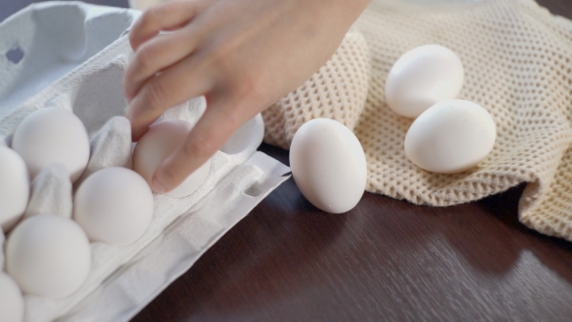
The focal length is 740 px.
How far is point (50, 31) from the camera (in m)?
0.516
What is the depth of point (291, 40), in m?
0.394
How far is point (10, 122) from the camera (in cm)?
40.6
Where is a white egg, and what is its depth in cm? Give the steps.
Pixel: (329, 165)
Edges: (312, 119), (345, 211)
Size in the image = √((345 - 312)² + (211 - 119)²) = 98 px
Real size ≈ 5.5 cm
Depth = focal length × real size / size in the image = 740 × 5.5 / 98 = 41.5 cm
